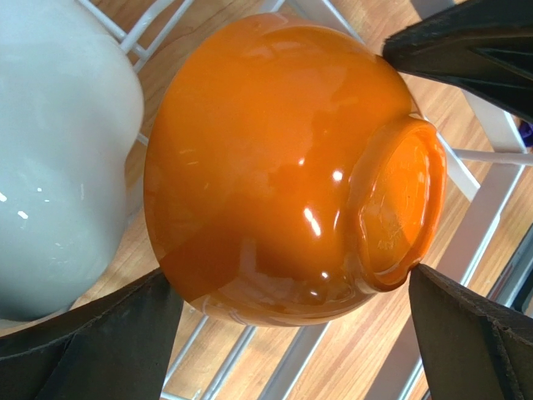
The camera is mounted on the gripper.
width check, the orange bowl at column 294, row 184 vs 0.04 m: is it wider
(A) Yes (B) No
A
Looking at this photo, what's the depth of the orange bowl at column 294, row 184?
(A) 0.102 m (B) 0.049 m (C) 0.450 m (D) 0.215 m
A
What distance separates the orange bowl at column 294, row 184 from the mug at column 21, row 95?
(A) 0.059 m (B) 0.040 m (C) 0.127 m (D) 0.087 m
A
